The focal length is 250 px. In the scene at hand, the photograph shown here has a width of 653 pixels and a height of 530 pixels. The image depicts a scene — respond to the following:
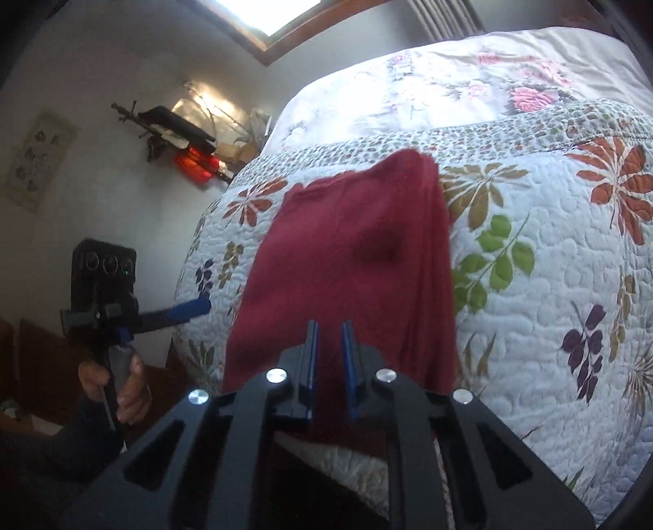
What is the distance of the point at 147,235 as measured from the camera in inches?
77.06

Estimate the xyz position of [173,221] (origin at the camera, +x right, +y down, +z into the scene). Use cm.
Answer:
(-156.3, -47.0, 215.4)

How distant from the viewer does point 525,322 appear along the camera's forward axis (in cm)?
16.0

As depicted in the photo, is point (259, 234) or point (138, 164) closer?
point (259, 234)

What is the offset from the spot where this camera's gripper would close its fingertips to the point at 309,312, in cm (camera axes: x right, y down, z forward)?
(-1.7, -0.1, 7.2)

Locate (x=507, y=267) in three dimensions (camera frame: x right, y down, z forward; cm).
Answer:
(15.7, 0.0, 17.9)

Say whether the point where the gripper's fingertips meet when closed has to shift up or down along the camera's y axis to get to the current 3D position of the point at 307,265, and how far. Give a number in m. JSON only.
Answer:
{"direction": "up", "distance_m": 0.038}

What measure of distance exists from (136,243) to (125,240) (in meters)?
0.129

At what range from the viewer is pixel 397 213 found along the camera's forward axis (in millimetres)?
183

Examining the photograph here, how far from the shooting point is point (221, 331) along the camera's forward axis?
44.6 centimetres

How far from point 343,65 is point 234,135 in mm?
1598

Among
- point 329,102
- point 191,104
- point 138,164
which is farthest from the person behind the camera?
point 191,104

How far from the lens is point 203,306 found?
0.246 metres

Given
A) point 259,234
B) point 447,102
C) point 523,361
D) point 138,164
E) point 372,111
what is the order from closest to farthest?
point 523,361 → point 259,234 → point 447,102 → point 372,111 → point 138,164

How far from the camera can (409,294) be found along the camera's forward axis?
0.164 meters

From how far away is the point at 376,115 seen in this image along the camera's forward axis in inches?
29.38

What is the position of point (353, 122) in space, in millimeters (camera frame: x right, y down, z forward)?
(91, -536, 815)

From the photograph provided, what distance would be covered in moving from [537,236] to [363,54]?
1.962 m

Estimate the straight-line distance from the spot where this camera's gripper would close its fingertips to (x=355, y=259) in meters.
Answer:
0.080

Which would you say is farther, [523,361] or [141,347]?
[141,347]

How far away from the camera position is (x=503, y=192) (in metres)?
0.200

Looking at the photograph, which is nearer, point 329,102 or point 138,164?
point 329,102

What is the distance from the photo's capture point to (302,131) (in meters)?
1.032

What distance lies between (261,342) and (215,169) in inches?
98.09

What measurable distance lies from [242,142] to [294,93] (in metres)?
0.965

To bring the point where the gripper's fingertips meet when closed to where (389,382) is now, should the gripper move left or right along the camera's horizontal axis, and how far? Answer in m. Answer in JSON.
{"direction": "right", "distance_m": 0.020}

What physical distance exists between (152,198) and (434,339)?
2.618 metres
